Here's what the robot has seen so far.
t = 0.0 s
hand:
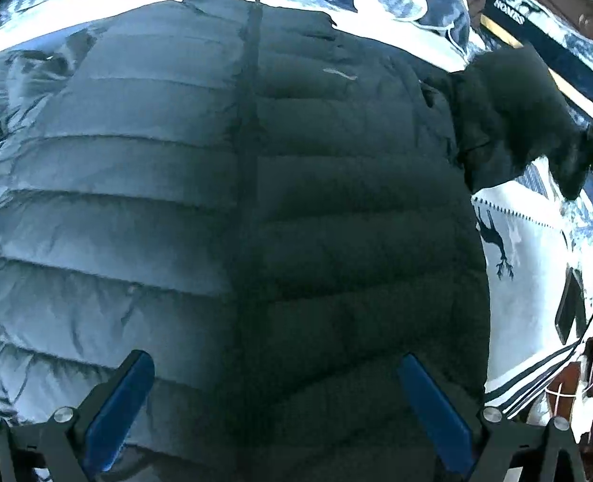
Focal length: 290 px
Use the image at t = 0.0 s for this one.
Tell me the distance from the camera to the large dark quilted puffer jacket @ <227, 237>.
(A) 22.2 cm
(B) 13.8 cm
(A)
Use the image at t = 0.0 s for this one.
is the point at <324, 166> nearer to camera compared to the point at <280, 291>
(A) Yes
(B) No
(B)
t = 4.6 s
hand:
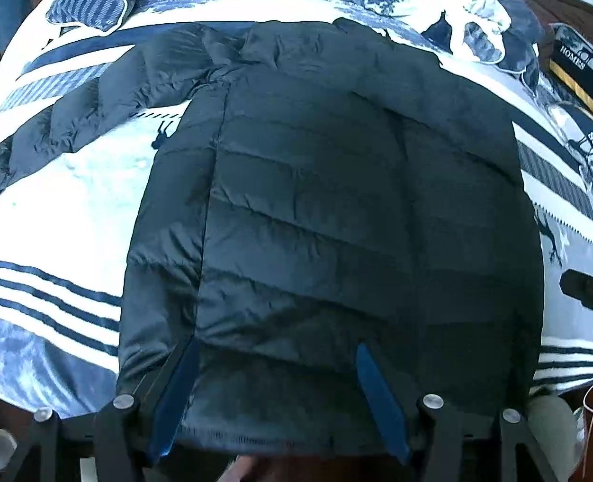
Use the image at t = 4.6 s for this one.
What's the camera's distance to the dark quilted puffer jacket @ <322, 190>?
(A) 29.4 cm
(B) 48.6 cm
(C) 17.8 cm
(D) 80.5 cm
(A)
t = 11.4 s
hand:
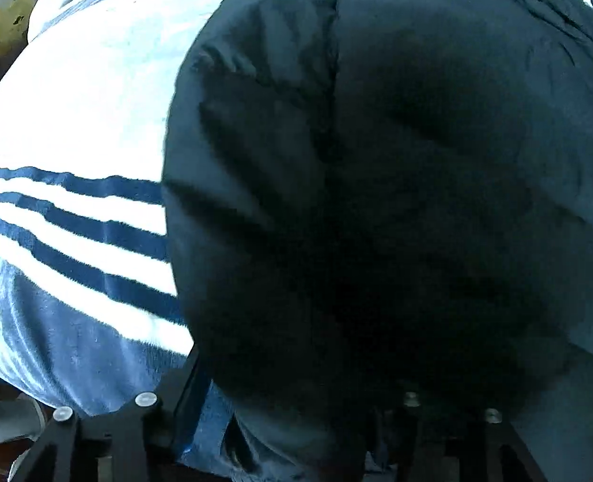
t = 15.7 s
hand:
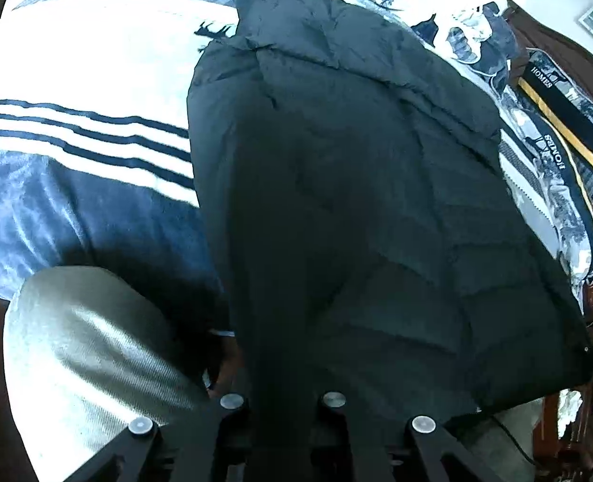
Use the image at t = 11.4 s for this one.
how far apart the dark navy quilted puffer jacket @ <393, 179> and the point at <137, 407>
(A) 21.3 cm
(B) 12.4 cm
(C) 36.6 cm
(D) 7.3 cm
(B)
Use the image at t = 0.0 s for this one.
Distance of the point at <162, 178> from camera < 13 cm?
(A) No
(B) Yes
(A)
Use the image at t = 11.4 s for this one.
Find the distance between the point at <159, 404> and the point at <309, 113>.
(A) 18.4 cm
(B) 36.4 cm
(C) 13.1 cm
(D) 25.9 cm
(C)
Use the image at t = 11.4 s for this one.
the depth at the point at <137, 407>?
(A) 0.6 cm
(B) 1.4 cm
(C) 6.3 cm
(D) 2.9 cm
(C)
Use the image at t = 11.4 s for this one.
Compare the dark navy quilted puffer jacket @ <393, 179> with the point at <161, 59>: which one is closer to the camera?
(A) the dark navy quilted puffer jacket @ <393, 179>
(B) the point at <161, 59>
(A)
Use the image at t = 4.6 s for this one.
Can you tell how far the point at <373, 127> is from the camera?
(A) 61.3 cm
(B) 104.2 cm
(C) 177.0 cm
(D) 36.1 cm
(D)
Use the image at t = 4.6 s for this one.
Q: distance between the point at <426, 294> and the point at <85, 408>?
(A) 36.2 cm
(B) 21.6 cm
(A)
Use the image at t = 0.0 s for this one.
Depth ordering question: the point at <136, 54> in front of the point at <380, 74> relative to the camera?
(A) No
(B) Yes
(B)
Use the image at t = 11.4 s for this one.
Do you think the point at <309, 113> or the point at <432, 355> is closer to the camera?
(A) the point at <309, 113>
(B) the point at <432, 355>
(B)
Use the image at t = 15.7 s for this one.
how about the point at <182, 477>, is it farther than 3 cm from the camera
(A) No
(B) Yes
(B)
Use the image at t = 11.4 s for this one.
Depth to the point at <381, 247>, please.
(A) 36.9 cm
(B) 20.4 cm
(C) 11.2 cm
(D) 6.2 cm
(C)
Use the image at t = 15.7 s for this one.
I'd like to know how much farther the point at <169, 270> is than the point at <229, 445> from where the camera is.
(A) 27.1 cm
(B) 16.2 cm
(B)
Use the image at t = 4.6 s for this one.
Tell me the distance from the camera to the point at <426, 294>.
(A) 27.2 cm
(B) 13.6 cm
(A)
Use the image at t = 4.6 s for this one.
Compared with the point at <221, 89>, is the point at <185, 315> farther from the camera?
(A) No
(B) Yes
(A)
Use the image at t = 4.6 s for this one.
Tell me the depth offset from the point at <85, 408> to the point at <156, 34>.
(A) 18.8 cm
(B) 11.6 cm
(A)
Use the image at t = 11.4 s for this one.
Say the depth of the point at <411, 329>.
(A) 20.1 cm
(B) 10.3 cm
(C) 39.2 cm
(B)
